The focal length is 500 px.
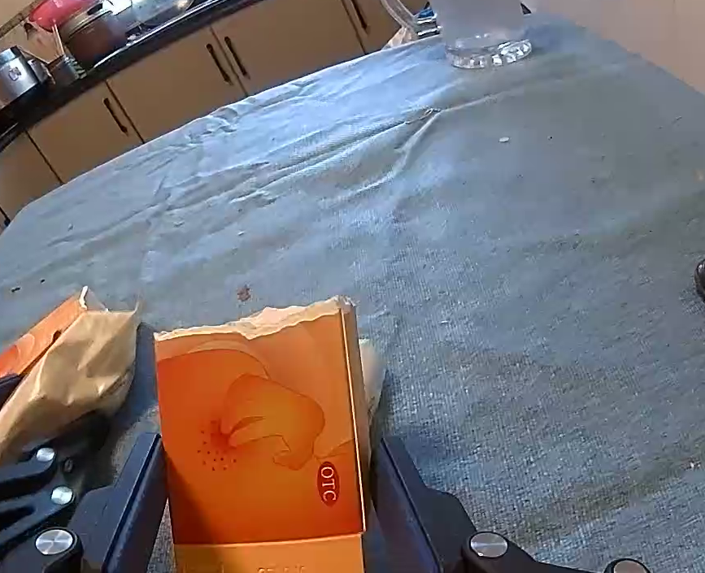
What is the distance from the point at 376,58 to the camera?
478 millimetres

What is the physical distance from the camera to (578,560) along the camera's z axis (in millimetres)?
111

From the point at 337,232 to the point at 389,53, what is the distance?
0.31 meters

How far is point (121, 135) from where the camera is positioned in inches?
55.06

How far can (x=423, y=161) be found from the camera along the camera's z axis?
291 mm

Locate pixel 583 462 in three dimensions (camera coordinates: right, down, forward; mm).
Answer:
(72, 51, 133)

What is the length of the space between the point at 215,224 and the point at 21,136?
146.9cm

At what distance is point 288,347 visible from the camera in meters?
0.11

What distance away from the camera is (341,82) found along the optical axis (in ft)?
1.49

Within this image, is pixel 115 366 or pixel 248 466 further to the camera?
pixel 115 366

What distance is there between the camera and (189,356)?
0.11 m

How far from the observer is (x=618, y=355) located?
0.510 feet

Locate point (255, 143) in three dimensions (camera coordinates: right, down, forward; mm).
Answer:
(-79, -123, 407)

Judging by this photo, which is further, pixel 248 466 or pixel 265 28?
pixel 265 28

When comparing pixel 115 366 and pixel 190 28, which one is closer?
pixel 115 366

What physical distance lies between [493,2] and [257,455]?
39.8 centimetres

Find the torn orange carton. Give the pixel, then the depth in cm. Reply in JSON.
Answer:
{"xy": [267, 478], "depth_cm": 10.5}

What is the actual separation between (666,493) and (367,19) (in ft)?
4.53
